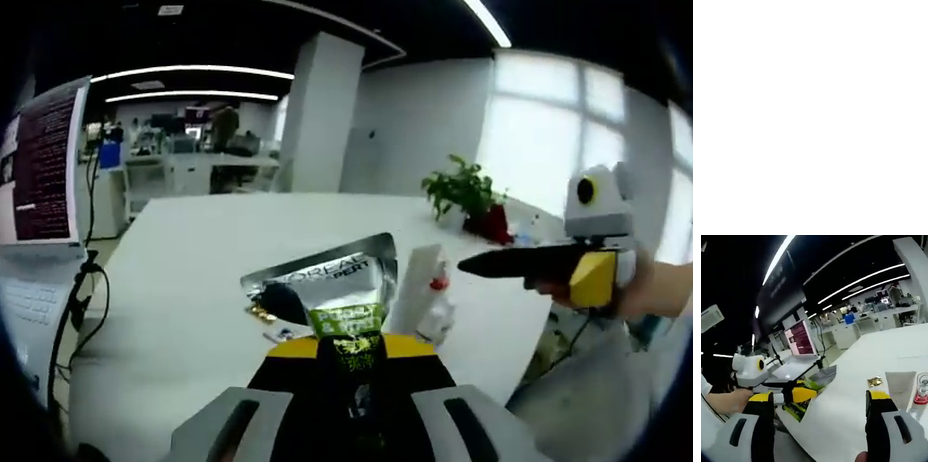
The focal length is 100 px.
Checking: how far is the tube at <900, 386> from my camera right now (cm)? Answer in JSON. Answer: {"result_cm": 11.9}
How far away from the viewer does the gold packet at <875, 381> sit (cm)? Answer in JSON. Answer: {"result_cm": 35.8}
How much farther off is the point at <889, 299> than the point at <868, 359> (cm)? Answer in JSON. Answer: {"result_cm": 277.0}
Between the point at <894, 312> and the point at <891, 404>, which is nearer the lens? Answer in JSON. Answer: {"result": "point at <891, 404>"}
Estimate the distance between the camera and the point at <794, 349>. Measure in cm. Answer in JSON. Answer: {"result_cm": 78.0}
